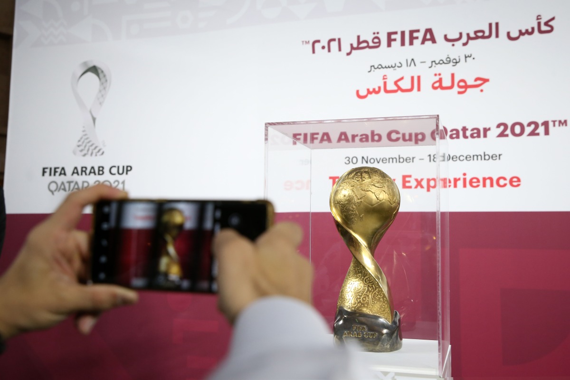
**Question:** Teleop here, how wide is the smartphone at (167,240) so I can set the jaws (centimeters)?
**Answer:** 8

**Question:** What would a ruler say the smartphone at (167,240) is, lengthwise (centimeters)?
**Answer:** 17

